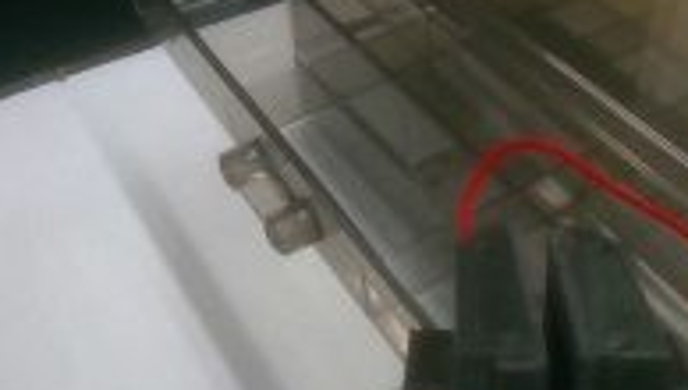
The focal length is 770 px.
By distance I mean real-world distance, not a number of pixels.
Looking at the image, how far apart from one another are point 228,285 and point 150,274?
0.03 m

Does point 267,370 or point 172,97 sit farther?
point 172,97

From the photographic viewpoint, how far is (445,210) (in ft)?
0.89

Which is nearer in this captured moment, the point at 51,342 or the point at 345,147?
the point at 51,342

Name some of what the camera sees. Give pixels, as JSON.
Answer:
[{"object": "thin red string", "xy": [636, 203]}]

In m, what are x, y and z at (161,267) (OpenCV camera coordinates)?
(-0.065, 0.027, 0.293)

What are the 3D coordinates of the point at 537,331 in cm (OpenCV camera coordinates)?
(2.0, 1.4, 7.8)

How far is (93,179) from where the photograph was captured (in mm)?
329

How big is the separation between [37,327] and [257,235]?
8.0 cm

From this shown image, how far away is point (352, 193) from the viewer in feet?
1.02

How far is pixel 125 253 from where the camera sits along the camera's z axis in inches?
11.77

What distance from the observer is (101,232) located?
1.010ft

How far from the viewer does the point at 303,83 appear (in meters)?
0.33

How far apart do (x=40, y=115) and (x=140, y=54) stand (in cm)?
5.4

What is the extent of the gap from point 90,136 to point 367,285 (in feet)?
0.70

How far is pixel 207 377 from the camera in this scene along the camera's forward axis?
0.26 metres

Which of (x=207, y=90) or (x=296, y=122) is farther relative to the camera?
(x=296, y=122)

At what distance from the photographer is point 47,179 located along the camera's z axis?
331mm
